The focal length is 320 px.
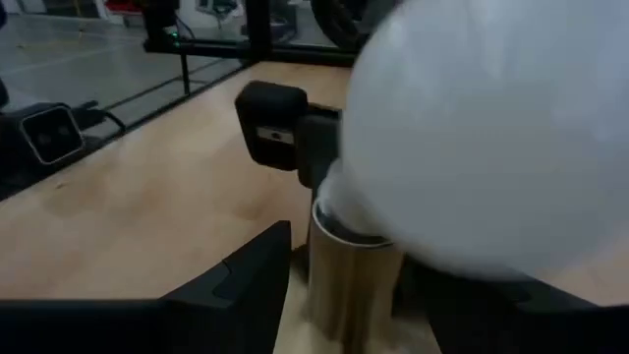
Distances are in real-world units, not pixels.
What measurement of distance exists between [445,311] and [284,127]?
144 millimetres

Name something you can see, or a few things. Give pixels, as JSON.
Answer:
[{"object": "bulb", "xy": [491, 128]}]

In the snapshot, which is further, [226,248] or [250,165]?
[250,165]

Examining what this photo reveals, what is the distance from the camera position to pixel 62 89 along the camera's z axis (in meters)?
2.92

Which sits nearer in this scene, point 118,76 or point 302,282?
point 302,282

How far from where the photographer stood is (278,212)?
0.25 metres

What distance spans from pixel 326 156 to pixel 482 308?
0.427 feet

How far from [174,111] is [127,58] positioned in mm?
4221

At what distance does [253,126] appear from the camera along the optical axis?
20.5cm

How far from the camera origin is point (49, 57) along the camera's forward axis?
3.77 metres

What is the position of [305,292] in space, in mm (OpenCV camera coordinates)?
(-7, 67, 186)

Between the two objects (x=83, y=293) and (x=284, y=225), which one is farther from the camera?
(x=83, y=293)

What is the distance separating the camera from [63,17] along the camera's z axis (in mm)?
4974

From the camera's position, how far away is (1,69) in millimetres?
3377

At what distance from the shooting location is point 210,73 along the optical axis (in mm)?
594

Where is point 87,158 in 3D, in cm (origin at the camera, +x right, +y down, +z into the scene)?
(-23.0, -2.0, 31.9)

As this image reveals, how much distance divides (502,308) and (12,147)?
36.9 centimetres

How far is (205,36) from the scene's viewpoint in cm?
73.0
